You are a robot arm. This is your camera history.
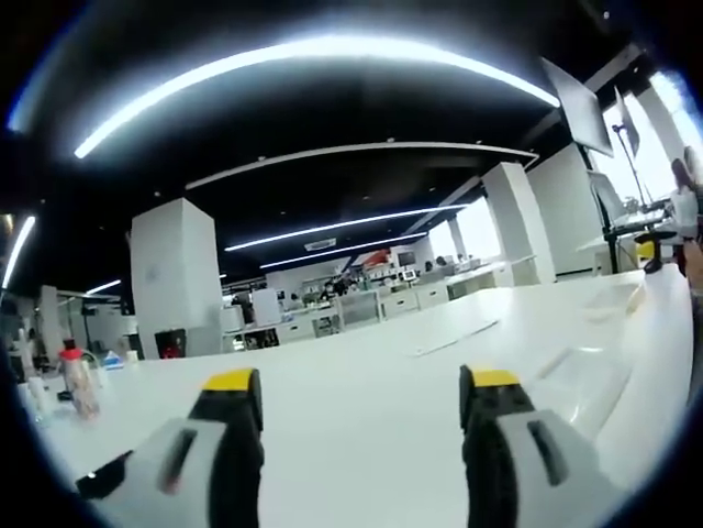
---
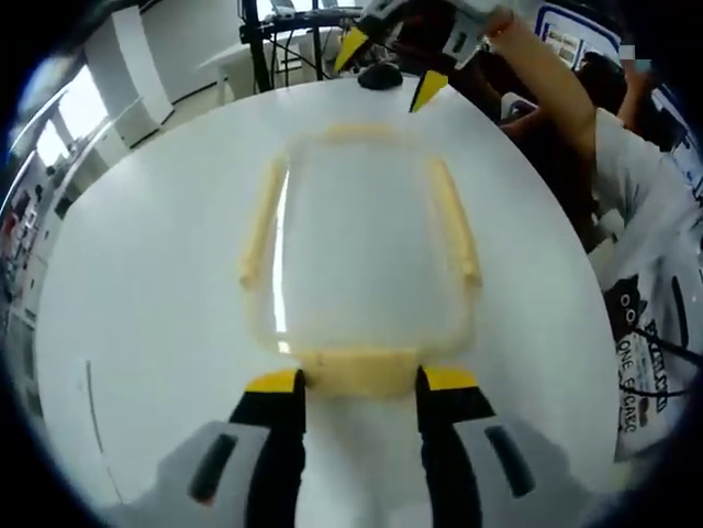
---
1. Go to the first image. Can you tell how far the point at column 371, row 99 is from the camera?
2.24 metres
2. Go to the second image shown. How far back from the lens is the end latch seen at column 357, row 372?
0.12 metres
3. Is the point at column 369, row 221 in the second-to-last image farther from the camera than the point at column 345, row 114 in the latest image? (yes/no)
Yes
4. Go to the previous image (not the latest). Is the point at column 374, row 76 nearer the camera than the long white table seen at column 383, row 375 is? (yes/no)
No
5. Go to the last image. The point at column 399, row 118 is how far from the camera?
0.24 metres
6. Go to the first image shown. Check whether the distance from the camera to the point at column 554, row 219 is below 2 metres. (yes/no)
No
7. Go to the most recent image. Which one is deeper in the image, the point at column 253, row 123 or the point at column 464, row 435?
The point at column 253, row 123
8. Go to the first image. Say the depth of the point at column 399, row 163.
3.64 metres
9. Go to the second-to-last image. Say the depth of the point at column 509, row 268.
3.00 metres
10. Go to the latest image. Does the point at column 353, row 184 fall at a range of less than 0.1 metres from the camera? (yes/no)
No
